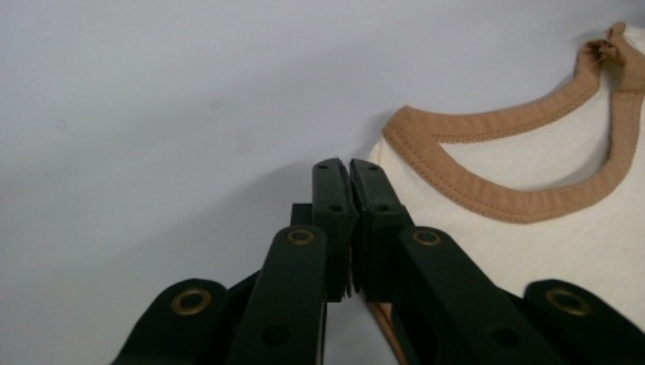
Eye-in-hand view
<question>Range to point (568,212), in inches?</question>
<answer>5.2in, roughly.</answer>
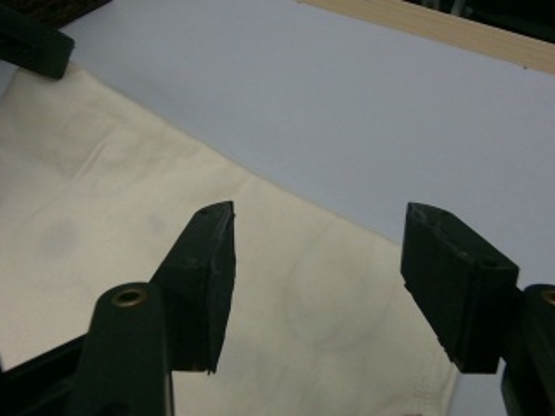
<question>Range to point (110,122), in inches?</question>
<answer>9.4in, roughly.</answer>
